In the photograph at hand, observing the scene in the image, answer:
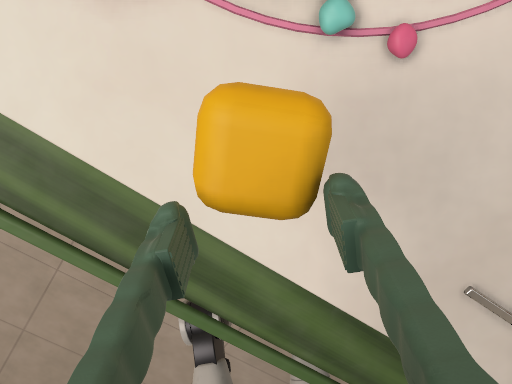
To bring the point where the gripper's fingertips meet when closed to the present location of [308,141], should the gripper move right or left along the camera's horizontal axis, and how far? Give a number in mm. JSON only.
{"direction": "right", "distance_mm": 21}

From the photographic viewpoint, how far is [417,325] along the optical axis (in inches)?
3.41

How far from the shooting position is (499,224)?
383 mm

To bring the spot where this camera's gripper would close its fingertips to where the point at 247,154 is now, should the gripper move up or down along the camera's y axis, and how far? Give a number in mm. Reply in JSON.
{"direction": "up", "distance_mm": 30}

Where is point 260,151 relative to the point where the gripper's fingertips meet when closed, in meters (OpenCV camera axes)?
(0.001, -0.031, -0.023)

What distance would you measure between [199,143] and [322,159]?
0.057 meters

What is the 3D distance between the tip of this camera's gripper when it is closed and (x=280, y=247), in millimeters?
225

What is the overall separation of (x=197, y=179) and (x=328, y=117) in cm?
6.6

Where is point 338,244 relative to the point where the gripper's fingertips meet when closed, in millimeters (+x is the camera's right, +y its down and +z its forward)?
(35, 9, -22)

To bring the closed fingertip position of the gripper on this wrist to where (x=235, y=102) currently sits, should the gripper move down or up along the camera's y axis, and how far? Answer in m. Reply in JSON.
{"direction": "up", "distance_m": 0.051}

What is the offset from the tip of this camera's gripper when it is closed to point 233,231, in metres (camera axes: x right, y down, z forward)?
(-0.026, 0.030, 0.210)

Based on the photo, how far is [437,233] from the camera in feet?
1.271

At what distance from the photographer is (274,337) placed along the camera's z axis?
451 millimetres

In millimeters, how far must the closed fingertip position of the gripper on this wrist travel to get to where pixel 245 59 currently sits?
192

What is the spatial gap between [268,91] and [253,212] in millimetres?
56

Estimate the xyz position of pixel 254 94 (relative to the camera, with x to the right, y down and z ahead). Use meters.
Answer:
(-0.001, -0.042, 0.152)

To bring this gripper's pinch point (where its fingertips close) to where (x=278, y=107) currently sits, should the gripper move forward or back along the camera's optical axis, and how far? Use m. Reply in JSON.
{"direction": "back", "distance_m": 0.026}

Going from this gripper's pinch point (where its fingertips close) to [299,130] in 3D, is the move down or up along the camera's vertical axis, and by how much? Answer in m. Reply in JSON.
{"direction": "up", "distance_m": 0.040}

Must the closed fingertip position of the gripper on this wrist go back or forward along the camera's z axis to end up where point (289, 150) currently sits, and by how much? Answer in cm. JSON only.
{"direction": "back", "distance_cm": 2.3}

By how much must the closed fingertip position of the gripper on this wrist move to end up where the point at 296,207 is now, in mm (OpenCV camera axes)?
(18, -6, -9)
